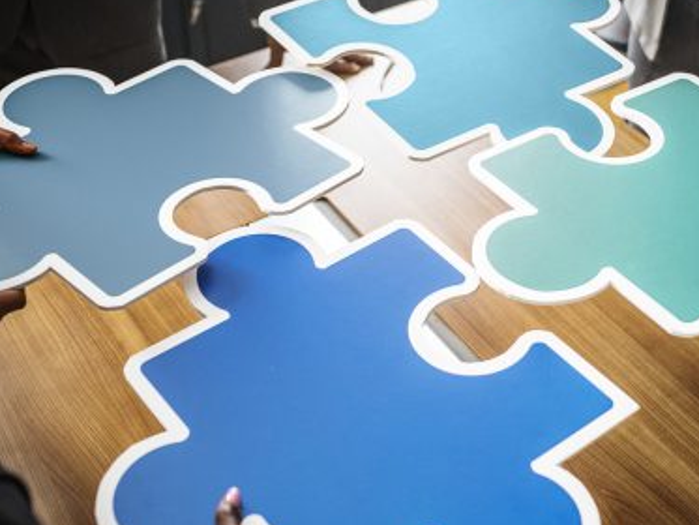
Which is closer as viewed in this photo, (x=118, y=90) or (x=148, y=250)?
(x=148, y=250)

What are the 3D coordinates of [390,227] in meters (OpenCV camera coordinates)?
(0.05, -0.04, 1.30)

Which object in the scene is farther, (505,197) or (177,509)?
(505,197)

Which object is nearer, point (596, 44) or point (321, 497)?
point (321, 497)

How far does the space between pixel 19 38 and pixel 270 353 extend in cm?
108

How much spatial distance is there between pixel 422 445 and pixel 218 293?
333 mm

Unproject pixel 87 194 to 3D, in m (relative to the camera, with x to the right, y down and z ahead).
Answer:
(-0.34, -0.09, 1.31)

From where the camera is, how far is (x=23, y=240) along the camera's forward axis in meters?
1.25

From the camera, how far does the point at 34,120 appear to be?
142cm

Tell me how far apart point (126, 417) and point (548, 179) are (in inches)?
24.7

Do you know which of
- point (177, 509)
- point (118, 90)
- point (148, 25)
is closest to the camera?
point (177, 509)

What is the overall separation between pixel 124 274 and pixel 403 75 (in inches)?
21.3

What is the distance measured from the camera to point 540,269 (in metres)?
1.21

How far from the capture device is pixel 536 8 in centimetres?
164

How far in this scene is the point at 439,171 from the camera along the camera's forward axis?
166 centimetres

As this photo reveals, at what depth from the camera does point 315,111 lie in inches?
56.9

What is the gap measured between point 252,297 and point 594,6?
2.64 feet

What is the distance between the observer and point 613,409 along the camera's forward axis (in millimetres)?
1077

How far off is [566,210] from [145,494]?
2.05 feet

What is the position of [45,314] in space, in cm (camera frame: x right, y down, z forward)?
(-43, 7, 145)

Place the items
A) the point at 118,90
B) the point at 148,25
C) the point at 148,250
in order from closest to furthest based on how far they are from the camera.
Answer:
1. the point at 148,250
2. the point at 118,90
3. the point at 148,25

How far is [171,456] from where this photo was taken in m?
1.06

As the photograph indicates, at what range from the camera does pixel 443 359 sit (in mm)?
1142
